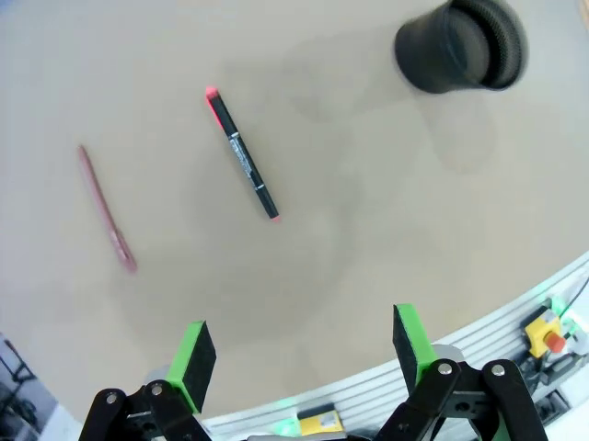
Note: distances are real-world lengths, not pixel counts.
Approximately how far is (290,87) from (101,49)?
0.640 ft

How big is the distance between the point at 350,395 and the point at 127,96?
61.1cm

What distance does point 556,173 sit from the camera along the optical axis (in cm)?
33.3

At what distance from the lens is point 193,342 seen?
0.399 ft

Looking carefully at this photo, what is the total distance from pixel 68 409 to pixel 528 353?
3.036ft

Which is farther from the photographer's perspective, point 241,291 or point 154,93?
point 241,291

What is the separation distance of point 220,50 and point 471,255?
0.35 meters

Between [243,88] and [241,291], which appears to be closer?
[243,88]

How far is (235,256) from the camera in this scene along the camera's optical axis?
0.33m

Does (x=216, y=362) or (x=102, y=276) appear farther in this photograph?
(x=216, y=362)

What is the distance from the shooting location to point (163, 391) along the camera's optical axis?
9.1cm

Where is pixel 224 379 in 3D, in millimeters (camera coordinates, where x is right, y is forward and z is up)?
(-88, 378, -188)

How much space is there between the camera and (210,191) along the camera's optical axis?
0.31 meters

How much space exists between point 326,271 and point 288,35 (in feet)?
0.78

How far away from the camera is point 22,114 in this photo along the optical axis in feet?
0.86

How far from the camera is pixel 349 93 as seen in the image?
0.959 feet

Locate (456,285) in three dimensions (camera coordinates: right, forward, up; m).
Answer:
(0.193, 0.365, -0.069)

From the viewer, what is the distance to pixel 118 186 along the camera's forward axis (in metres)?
0.30

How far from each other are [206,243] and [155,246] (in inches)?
2.17

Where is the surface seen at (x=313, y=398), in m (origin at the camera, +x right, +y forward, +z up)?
(0.035, 0.580, -0.325)

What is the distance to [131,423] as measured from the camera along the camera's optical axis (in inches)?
3.34
